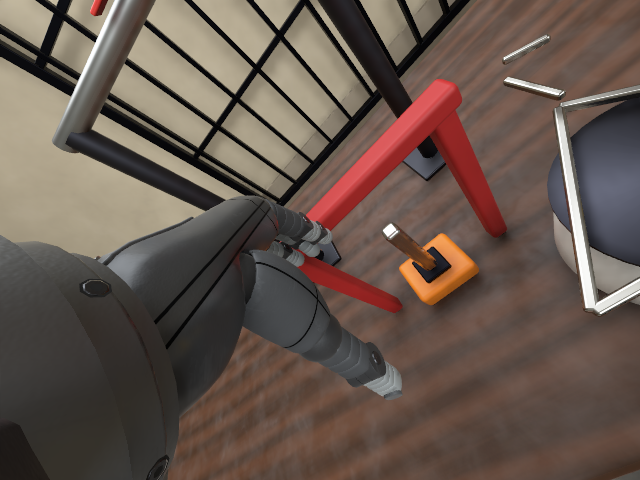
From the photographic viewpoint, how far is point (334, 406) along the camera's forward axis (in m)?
0.483

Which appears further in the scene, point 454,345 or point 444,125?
point 454,345

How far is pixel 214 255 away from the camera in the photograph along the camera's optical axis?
0.220 ft

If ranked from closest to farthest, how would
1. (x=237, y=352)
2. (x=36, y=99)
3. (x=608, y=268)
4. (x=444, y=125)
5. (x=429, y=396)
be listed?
(x=444, y=125)
(x=608, y=268)
(x=429, y=396)
(x=237, y=352)
(x=36, y=99)

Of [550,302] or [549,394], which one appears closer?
[549,394]

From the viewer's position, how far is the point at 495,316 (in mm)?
370

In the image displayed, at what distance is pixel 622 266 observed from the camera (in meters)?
0.234

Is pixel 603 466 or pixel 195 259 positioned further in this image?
pixel 603 466

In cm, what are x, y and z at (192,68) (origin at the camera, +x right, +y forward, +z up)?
(-69.1, 137.5, 92.9)

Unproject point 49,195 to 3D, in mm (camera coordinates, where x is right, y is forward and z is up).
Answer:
(-1653, 1551, 272)

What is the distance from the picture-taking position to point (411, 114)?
8.89 inches

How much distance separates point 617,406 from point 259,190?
6.021 ft

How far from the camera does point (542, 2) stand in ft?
1.675

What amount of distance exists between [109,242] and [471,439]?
2.343m

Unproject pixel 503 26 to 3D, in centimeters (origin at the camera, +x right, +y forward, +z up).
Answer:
(39.9, 55.2, 46.4)

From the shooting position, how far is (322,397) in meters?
0.507

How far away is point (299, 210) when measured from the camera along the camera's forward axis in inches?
31.89

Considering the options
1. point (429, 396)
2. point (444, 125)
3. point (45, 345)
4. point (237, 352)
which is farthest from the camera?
point (237, 352)

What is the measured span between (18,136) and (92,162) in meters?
0.300

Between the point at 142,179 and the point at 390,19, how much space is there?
181.2 cm

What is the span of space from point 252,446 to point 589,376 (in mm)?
630

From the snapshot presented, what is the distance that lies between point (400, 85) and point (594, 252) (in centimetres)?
34.2

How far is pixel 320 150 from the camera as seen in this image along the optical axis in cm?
190.9
